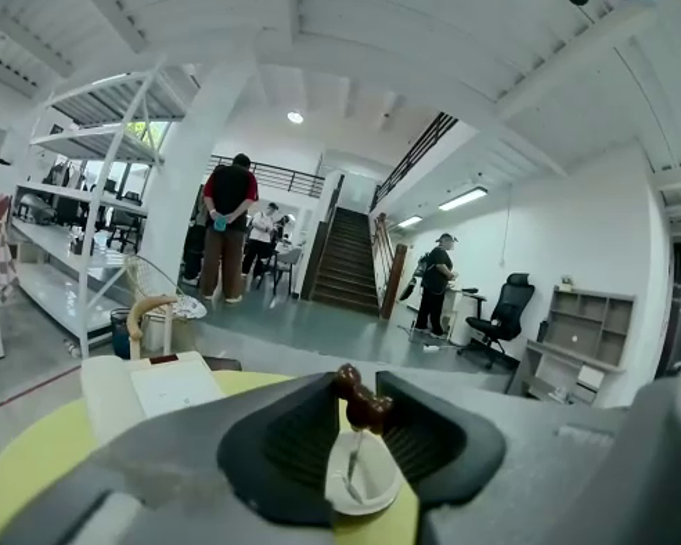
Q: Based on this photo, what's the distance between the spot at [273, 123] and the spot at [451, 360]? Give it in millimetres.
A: 7465 millimetres.
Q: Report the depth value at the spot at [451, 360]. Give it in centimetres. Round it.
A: 183 centimetres.
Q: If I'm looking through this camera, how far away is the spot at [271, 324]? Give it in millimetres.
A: 1792 millimetres.
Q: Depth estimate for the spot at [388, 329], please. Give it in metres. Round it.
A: 2.49 metres.
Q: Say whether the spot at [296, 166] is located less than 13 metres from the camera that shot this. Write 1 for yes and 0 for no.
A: 1
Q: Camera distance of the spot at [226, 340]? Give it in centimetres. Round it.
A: 140 centimetres.
